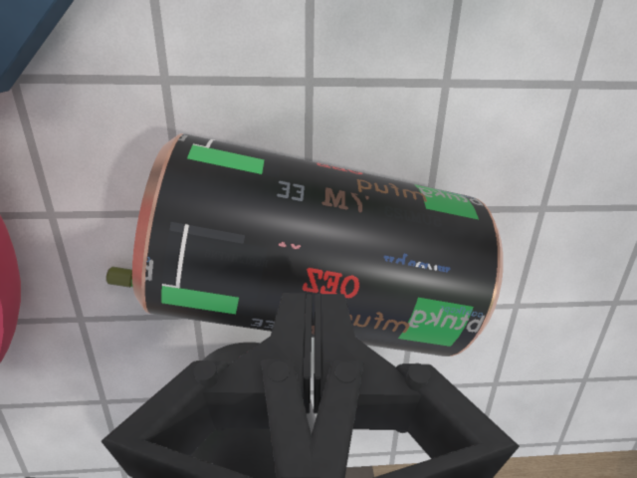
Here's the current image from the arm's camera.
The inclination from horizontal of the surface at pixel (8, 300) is 86°.
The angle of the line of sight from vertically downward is 27°.
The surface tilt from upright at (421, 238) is 47°.
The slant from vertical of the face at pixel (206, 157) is 19°.
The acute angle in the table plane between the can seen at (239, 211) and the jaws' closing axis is 13°.
